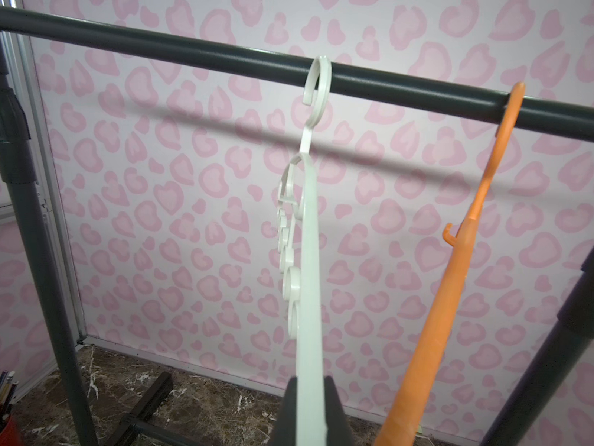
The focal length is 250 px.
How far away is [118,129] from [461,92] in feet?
2.13

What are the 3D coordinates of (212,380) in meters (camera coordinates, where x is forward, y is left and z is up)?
(0.691, 0.229, -0.402)

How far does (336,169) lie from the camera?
0.51m

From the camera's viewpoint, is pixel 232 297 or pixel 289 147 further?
pixel 232 297

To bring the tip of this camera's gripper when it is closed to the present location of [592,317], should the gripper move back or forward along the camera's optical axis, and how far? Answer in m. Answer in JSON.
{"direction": "forward", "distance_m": 0.082}

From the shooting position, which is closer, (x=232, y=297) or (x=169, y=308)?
(x=232, y=297)

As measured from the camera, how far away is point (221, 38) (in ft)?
1.56

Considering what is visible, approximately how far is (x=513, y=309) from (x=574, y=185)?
0.26 m

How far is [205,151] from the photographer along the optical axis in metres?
0.55

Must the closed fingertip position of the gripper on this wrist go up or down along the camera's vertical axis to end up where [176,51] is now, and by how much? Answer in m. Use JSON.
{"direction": "up", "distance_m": 0.175}

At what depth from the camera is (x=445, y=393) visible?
2.037ft

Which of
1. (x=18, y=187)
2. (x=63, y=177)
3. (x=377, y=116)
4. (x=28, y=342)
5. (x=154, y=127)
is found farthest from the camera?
(x=28, y=342)

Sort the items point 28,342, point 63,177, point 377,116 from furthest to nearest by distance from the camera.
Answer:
1. point 28,342
2. point 63,177
3. point 377,116

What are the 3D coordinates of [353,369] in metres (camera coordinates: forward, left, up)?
(0.651, -0.151, -0.360)

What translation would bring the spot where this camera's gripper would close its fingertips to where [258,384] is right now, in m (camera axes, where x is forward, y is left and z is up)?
(0.607, 0.110, -0.370)

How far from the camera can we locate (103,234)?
2.149ft

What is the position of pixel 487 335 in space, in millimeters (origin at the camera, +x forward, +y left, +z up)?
(552, -438, -240)

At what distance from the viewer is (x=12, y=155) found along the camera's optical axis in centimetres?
27.7

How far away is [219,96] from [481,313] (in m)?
0.71

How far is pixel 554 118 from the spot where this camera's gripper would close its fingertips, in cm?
20.0

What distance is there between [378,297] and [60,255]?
81.0cm

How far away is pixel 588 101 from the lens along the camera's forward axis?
0.39 meters

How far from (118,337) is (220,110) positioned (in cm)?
69.9

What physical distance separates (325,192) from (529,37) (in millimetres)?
406

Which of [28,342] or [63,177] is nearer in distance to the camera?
[63,177]

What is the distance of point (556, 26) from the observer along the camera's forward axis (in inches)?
14.65

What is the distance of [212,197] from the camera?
1.894 ft
